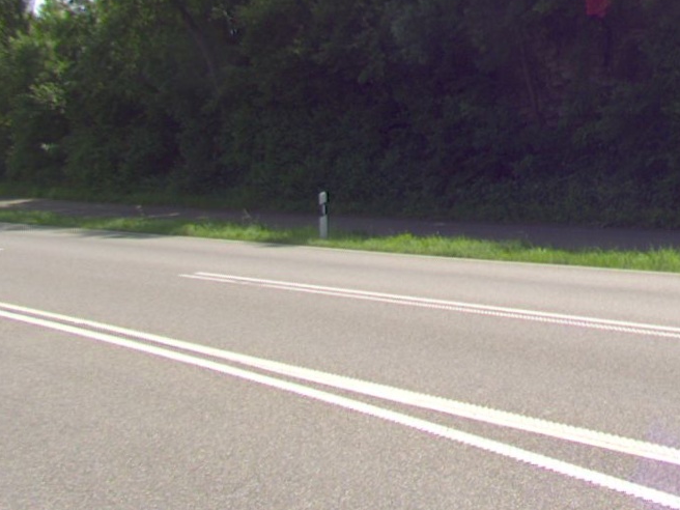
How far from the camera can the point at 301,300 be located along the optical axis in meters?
12.5

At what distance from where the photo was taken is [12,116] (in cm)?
5918

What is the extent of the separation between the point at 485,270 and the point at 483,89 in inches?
594

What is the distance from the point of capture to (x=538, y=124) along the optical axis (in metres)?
28.6

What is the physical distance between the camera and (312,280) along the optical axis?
1473cm

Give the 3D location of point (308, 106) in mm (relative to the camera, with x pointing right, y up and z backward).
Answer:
(-987, 4909, -35964)

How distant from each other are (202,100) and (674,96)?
23.5 m

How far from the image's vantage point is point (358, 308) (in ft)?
37.6

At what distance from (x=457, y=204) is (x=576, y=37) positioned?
6.28 meters

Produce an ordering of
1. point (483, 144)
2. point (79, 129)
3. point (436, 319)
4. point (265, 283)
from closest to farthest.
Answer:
point (436, 319) < point (265, 283) < point (483, 144) < point (79, 129)

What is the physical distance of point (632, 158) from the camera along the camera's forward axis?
2463 cm

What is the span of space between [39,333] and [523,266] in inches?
293

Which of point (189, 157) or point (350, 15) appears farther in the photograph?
point (189, 157)

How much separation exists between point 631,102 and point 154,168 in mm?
25226

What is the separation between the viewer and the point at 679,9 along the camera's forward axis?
21.7m

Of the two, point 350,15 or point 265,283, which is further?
point 350,15

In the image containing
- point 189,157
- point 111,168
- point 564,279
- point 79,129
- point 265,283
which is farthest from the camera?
point 79,129

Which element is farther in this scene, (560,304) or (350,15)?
(350,15)

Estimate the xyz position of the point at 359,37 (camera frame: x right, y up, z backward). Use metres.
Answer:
(0.61, 6.76, -33.50)

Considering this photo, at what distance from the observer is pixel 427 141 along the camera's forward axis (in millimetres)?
30918

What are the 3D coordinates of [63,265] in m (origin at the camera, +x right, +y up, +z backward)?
(-4.50, -0.11, -19.06)

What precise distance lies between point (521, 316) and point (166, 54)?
33764 mm

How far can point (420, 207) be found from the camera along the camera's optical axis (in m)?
30.1
